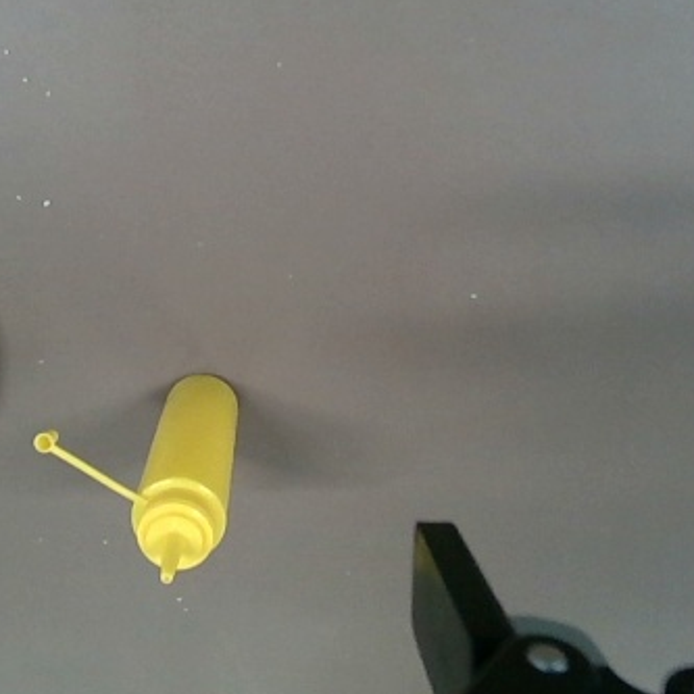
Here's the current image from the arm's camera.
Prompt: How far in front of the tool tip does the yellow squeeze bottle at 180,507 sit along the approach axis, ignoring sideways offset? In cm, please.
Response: Around 21.7 cm to go.

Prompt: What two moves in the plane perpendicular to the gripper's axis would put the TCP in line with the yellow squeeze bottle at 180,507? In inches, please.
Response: To line the gripper up with the yellow squeeze bottle at 180,507 in its own frame, it should move 0.6 in to the left and 3.7 in down.

